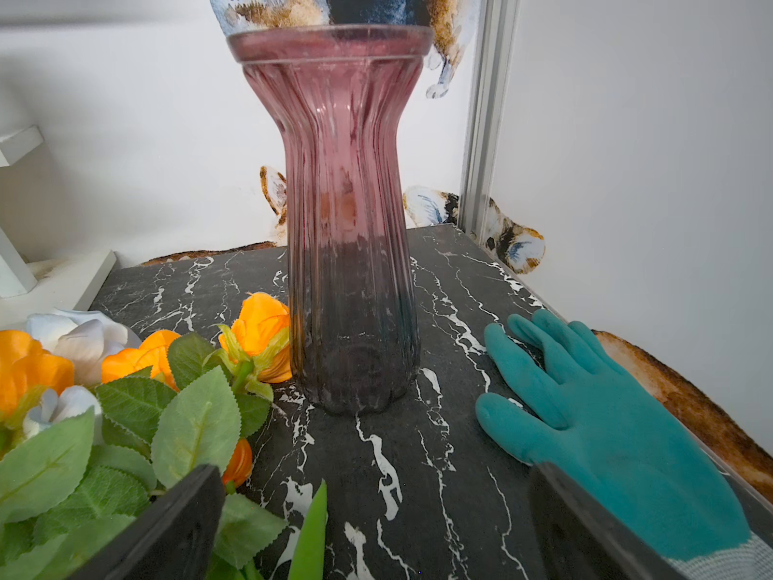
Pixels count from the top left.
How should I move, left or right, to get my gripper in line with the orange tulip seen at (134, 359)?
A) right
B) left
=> B
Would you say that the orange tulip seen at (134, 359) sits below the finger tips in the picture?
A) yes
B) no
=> B
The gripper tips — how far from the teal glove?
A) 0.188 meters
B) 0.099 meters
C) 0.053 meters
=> A
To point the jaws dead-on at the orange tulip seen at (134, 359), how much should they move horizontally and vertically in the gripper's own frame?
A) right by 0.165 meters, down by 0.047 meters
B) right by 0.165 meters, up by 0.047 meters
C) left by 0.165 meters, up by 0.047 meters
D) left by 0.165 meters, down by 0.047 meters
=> D
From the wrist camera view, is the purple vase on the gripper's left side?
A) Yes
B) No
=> A
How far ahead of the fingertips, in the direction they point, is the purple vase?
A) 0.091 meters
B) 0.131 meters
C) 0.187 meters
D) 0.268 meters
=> A
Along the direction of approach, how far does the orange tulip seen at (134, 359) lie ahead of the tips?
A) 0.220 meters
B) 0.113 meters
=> B
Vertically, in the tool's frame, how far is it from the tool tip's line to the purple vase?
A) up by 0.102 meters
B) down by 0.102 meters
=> A
